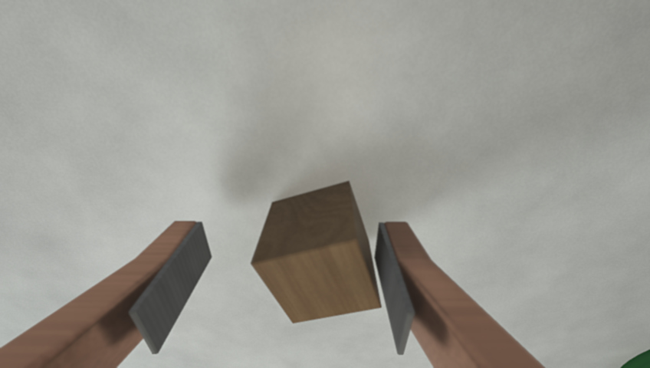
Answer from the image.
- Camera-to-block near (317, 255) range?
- ~3.0 inches.
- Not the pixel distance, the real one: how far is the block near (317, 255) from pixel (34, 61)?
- ~4.4 inches.
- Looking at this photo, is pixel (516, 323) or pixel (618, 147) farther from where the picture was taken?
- Pixel (516, 323).
